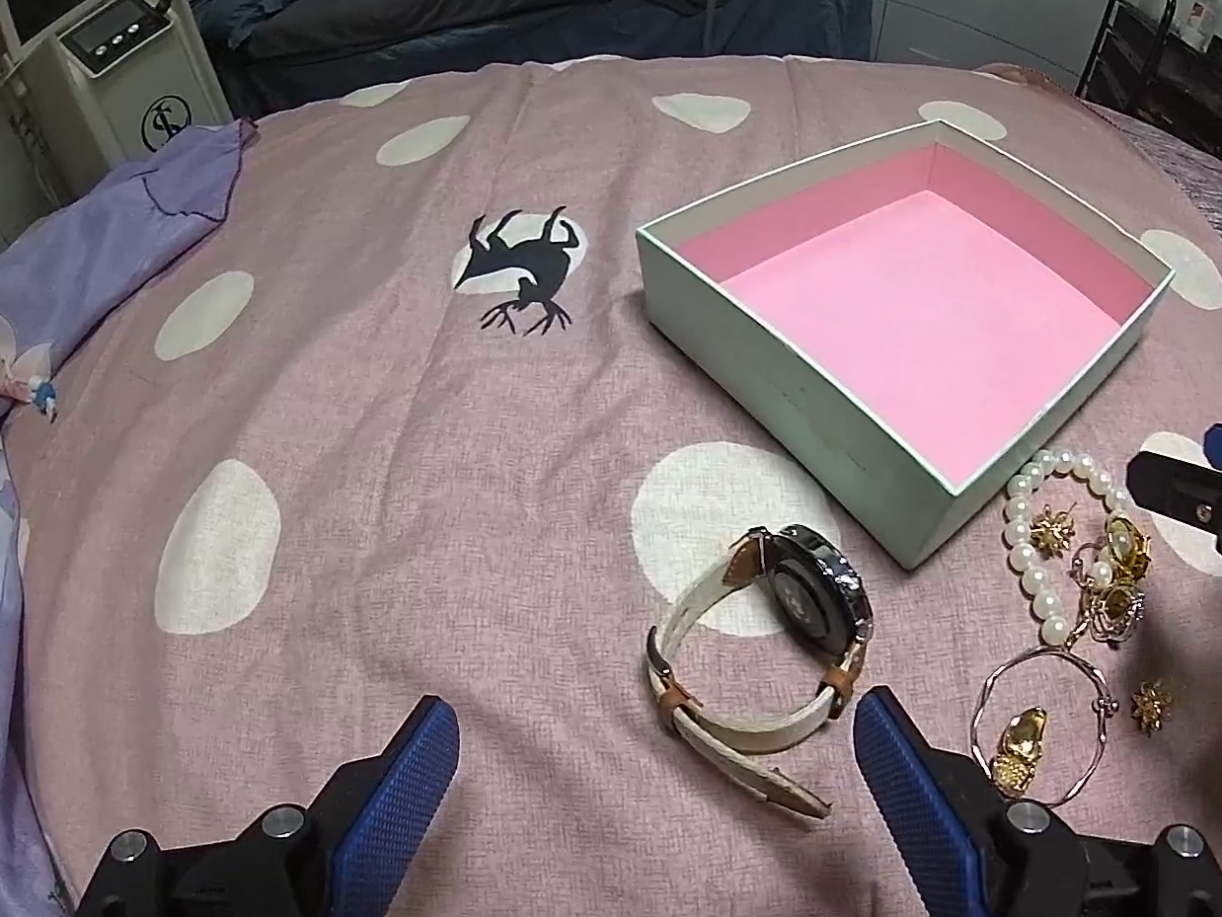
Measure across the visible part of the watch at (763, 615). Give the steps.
Physical span ~ 6.6 cm
Opposite edges: (727, 774), (783, 529)
Span in the image = sqrt((783 - 727)**2 + (774 - 529)**2) = 251 px
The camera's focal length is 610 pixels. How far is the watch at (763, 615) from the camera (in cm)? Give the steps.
Depth = focal length * physical span / span in the image = 610 * 6.6 / 251 = 16.0 cm
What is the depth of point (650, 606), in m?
0.181
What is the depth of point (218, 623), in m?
0.173
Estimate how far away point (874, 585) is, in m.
0.183
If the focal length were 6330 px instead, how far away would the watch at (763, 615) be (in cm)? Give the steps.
Depth = focal length * physical span / span in the image = 6330 * 6.6 / 251 = 166.4 cm
